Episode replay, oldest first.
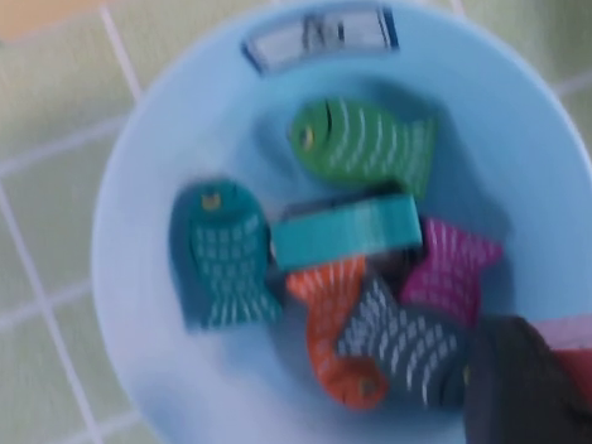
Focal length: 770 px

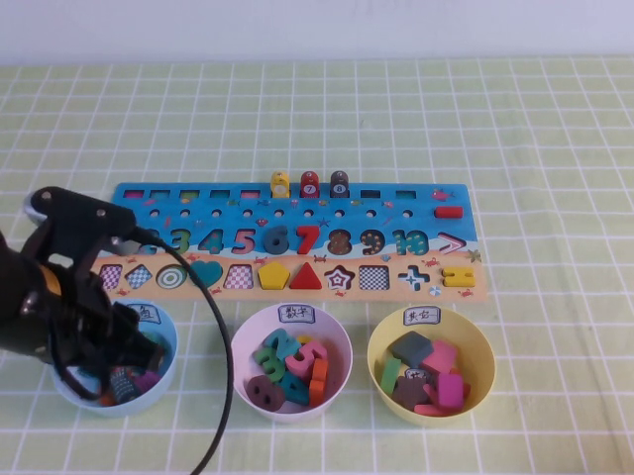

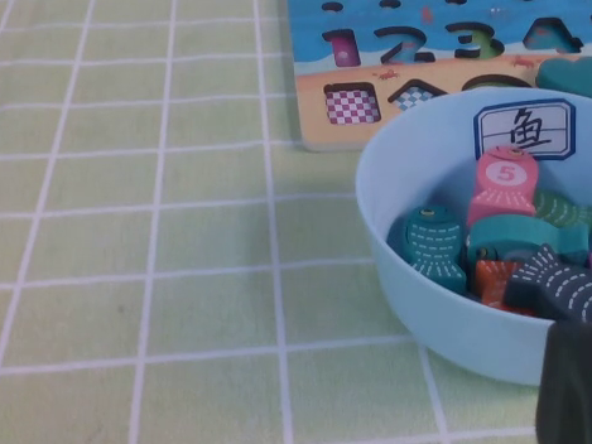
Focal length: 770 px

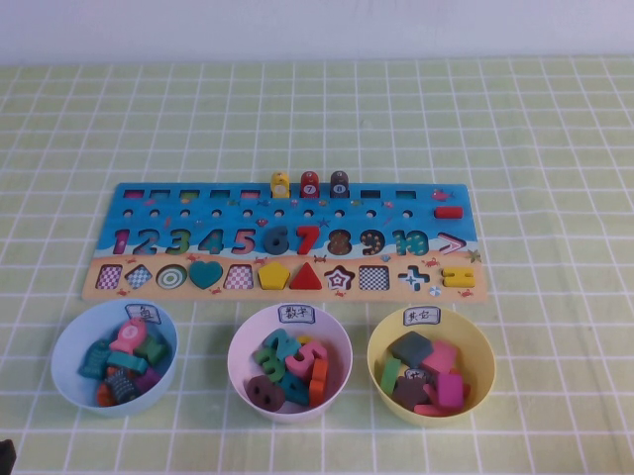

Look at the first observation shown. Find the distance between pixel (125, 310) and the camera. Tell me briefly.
Depth: 190 millimetres.
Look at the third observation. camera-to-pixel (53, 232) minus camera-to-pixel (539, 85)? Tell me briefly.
Looks like -56 millimetres.
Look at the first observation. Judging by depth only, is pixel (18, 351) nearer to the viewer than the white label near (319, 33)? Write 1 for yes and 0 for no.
0
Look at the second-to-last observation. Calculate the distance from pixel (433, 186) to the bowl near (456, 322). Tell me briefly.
Around 93 millimetres.
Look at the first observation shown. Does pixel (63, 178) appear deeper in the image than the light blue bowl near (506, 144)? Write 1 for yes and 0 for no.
1
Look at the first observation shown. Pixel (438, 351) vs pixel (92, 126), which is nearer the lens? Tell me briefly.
Should be pixel (438, 351).
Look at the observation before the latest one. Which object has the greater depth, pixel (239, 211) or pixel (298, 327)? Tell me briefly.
Pixel (239, 211), I'd say.
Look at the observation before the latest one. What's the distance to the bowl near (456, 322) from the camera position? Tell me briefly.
It's roughly 227 millimetres from the lens.
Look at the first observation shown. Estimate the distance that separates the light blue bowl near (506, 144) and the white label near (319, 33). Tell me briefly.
The distance is about 56 millimetres.
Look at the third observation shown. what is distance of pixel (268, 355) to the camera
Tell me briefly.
Its depth is about 266 millimetres.
